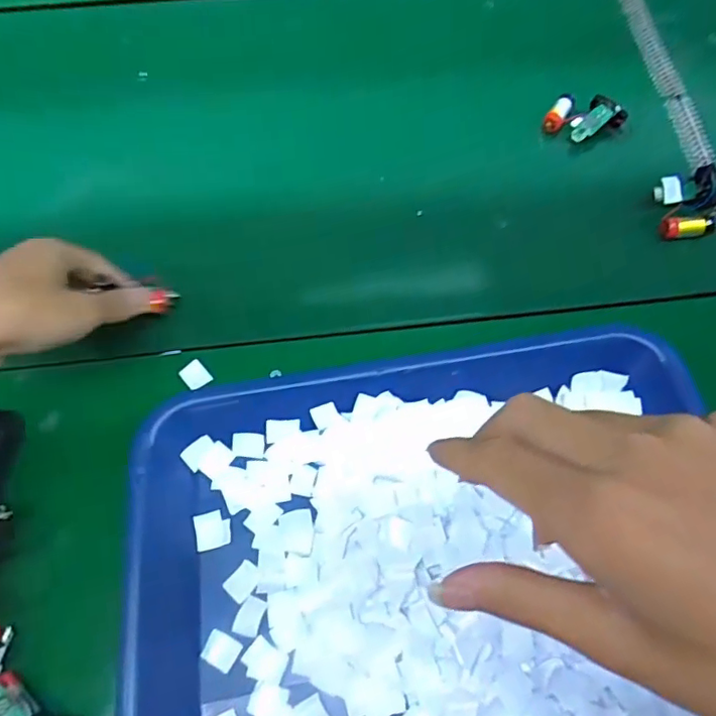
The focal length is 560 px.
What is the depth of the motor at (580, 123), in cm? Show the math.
Endpoints: (543, 118), (626, 120)
Physical span ≈ 7.1 cm
Span in the image = √((626 - 543)² + (120 - 118)²) = 83 px
Depth = focal length × physical span / span in the image = 560 × 7.1 / 83 = 47.9 cm
